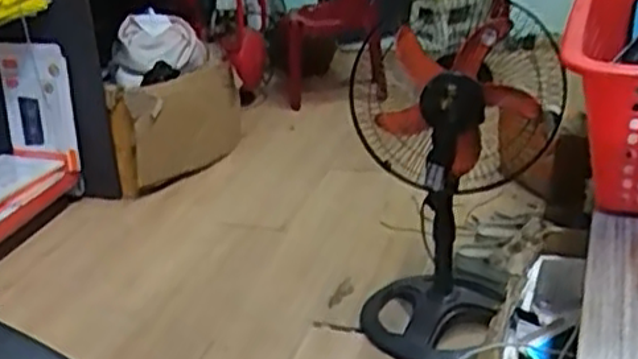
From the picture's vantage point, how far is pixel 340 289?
5.860 feet

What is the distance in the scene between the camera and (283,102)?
9.601 ft

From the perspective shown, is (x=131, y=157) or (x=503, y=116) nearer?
(x=503, y=116)

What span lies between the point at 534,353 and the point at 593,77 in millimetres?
693

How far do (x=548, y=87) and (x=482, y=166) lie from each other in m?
0.172

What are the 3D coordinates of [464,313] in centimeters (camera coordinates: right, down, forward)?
(27.3, 25.4, 156.7)

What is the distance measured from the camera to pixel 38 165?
7.269 feet

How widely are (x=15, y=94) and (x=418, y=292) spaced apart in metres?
1.214

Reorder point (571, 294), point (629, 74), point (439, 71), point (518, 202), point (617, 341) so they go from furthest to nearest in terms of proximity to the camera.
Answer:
point (518, 202) > point (439, 71) > point (571, 294) > point (629, 74) > point (617, 341)

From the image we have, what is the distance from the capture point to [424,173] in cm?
149.7

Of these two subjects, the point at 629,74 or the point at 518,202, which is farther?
the point at 518,202

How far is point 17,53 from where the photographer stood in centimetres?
213.7

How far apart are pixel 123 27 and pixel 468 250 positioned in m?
1.306

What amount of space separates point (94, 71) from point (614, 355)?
198.1 cm

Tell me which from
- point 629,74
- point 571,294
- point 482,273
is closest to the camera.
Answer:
point 629,74

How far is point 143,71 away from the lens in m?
2.400

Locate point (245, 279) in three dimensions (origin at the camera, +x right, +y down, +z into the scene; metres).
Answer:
(-0.163, 0.220, 1.787)

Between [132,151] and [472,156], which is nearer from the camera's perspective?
[472,156]

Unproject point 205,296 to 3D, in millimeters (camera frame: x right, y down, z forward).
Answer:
(-249, 256, 1767)

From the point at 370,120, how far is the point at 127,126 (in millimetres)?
1033

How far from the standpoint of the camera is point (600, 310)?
0.394m

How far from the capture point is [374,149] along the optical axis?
1.424 metres

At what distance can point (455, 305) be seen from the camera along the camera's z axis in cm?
158.9
